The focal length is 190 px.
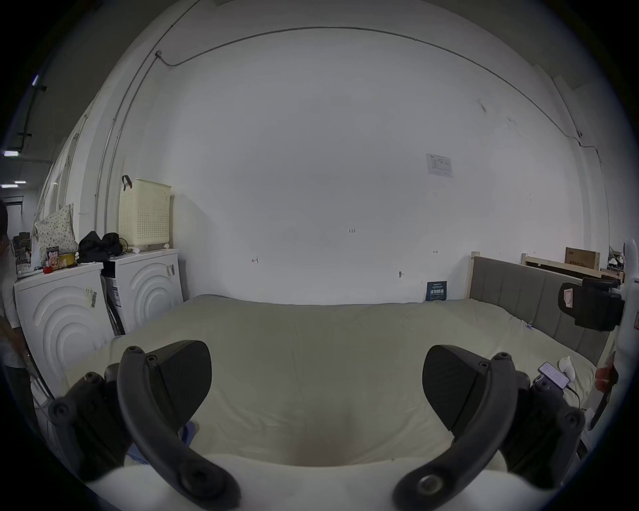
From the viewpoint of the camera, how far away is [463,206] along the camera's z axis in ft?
3.667

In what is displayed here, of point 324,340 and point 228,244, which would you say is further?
point 228,244

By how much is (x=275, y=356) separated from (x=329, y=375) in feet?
0.687

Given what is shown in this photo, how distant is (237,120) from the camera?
1.125m

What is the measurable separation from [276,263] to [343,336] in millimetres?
671

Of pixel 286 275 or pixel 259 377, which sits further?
pixel 286 275

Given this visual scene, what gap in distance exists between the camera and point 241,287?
1254mm

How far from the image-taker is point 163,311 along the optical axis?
928 mm

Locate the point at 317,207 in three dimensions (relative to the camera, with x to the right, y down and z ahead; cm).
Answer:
(-1.9, -31.1, 117.4)

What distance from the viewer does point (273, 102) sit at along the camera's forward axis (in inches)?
43.30

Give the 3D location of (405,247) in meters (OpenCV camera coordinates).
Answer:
(0.568, -0.061, 1.176)

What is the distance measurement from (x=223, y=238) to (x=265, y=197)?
0.420m

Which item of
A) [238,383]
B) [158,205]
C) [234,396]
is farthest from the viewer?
[158,205]

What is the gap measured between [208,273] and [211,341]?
0.765m

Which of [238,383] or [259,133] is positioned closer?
[238,383]

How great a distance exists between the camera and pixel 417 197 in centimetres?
113.4

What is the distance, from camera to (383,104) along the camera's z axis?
1.058 m

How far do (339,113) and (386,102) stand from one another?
394 mm

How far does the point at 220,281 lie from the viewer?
49.61 inches

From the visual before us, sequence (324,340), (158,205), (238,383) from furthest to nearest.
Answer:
(158,205) → (324,340) → (238,383)

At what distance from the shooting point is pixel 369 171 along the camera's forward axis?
113.2 centimetres

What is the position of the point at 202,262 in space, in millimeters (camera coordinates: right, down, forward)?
(-888, 49, 1253)

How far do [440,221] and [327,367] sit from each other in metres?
1.186
